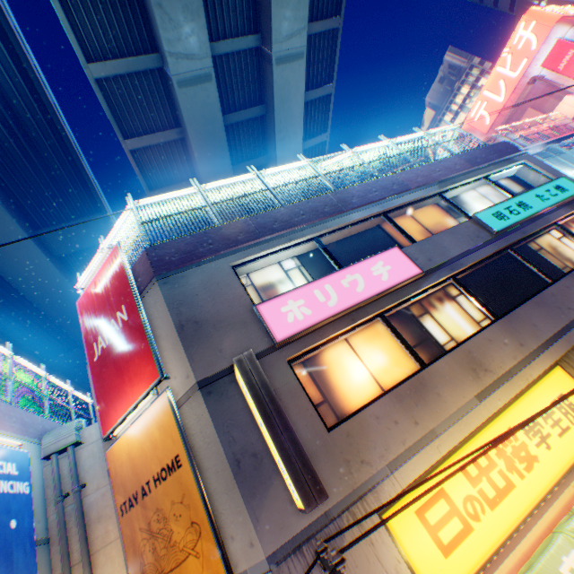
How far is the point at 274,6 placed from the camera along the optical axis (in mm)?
13688

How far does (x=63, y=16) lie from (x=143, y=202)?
996cm

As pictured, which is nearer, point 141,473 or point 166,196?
point 141,473

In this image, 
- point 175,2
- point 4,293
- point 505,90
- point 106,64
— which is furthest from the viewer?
point 505,90

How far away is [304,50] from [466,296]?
1578 cm

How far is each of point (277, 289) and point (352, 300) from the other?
6.95ft

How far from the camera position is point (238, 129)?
18859mm

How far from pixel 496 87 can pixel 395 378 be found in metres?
51.3

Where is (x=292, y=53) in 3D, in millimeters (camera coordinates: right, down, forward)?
(317, -12707, 15609)

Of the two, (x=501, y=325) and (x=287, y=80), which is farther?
(x=287, y=80)

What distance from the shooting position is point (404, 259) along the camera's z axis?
26.4ft

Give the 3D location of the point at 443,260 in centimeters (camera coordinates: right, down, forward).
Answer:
(457, -77, 838)

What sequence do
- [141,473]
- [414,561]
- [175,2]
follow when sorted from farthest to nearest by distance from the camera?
[175,2], [141,473], [414,561]

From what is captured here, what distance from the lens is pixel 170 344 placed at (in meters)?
6.40

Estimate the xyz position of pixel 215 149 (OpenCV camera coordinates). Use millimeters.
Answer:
(-4320, -8342, 17391)

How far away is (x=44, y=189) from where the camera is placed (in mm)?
16891

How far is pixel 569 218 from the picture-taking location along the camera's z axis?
1123cm

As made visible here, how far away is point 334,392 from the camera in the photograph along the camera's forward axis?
6.47 metres

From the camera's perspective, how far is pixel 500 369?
21.2ft

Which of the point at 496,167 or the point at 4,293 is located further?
the point at 4,293

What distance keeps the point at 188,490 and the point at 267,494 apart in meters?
1.48

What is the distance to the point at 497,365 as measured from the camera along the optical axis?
21.4ft

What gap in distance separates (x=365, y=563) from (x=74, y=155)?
839 inches
